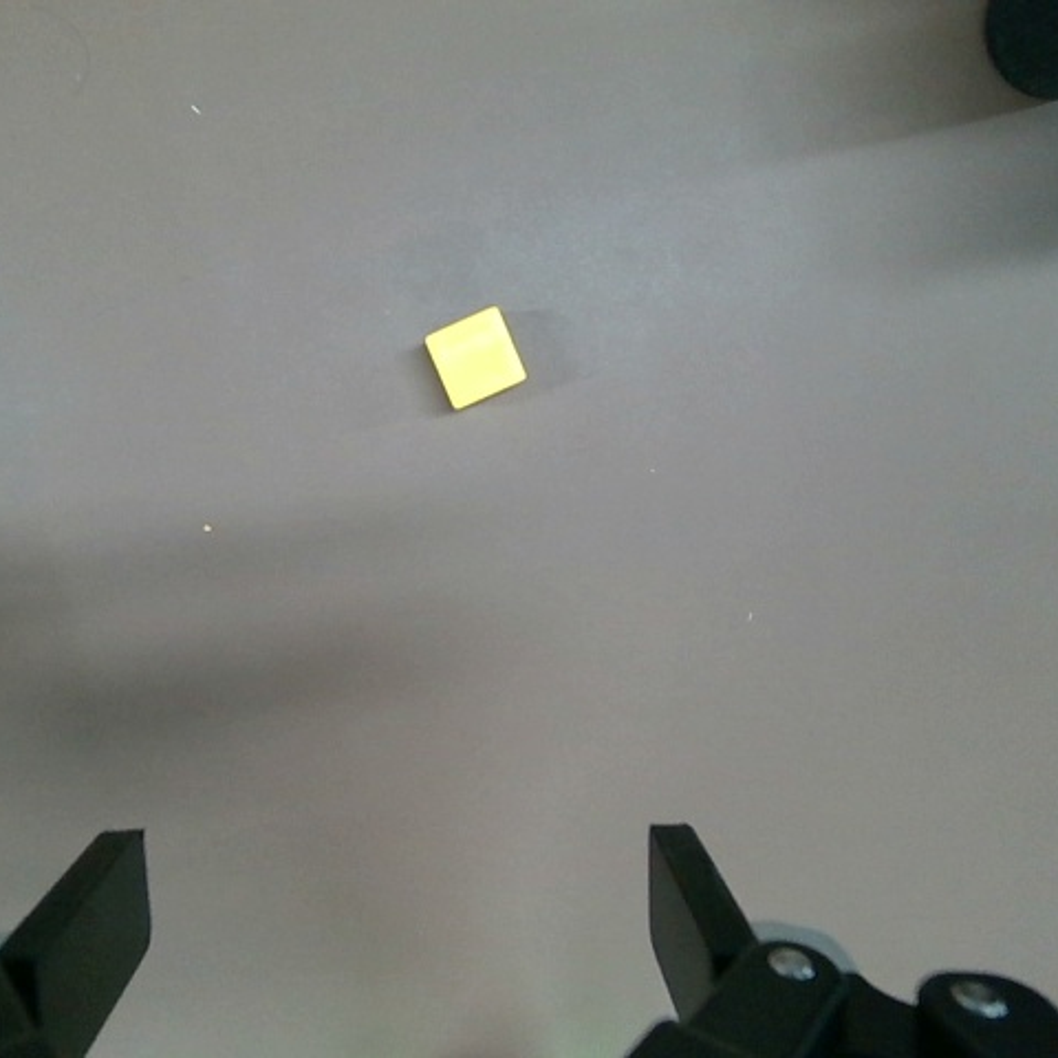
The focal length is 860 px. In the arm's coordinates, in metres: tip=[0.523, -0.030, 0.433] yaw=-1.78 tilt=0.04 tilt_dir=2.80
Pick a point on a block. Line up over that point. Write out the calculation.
Block: at (472, 351)
Spot straight below the gripper: (436, 519)
Offset right in the image ≈ 0.025 m
Offset up in the image ≈ 0.113 m
Image right, in the arm's axes = (cos(yaw), sin(yaw)) = (cos(-1.78), sin(-1.78)) = (-0.208, -0.978)
Image up, in the arm's axes = (-sin(yaw), cos(yaw)) = (0.978, -0.208)
Move = offset right × image right + offset up × image up = 0.025 × (-0.208, -0.978) + 0.113 × (0.978, -0.208) = (0.105, -0.048) m
Goal = tip + move = (0.523, -0.030) + (0.105, -0.048) = (0.628, -0.078) m
Distance to move = √(0.105² + (-0.048)²) = 0.115 m
Lined up before moving (within 0.02 m)? 0.115 ≥ 0.02, so no
